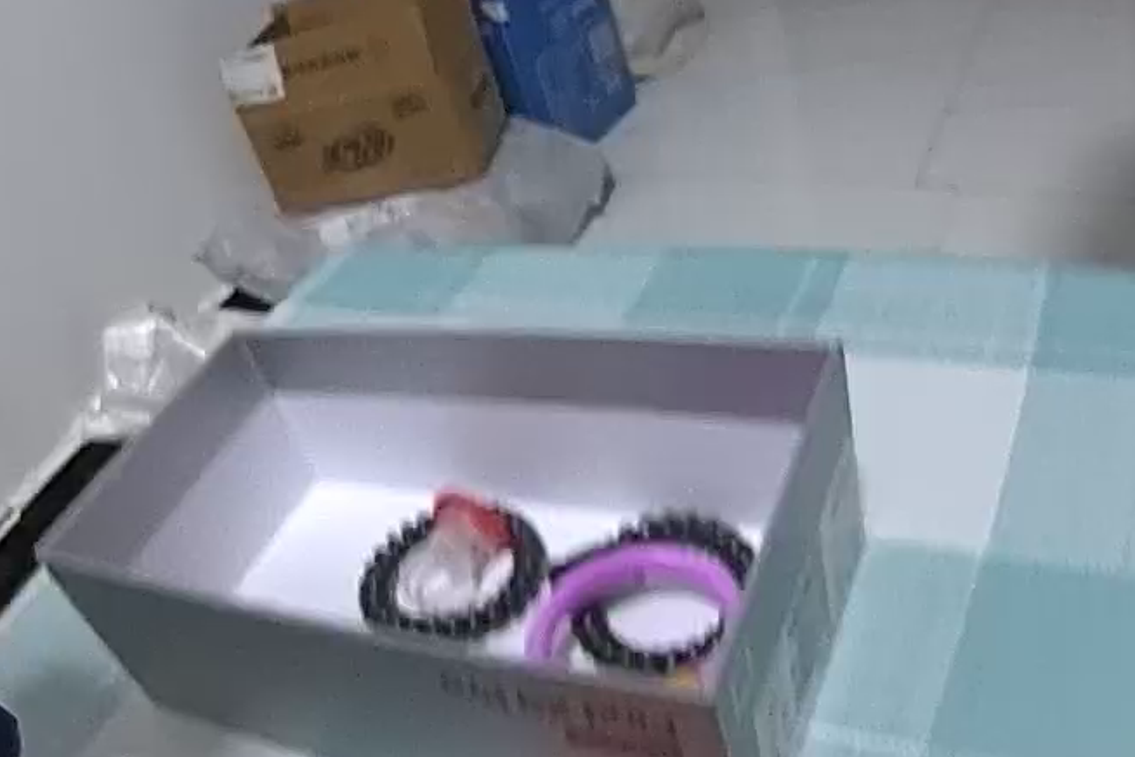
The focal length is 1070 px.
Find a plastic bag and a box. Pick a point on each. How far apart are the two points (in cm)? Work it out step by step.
Plastic bag: at (544, 181), depth: about 119.9 cm
Box: at (216, 558), depth: about 30.9 cm
Gap across the image: about 38.9 cm
Depth gap = 119.9 - 30.9 = 89.0 cm
Distance = sqrt(gap across the image^2 + depth gap^2) = sqrt(38.9^2 + 89.0^2) = 97.1 cm
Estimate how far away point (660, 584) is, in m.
0.269
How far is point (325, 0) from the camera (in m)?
1.184
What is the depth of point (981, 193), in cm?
110.5
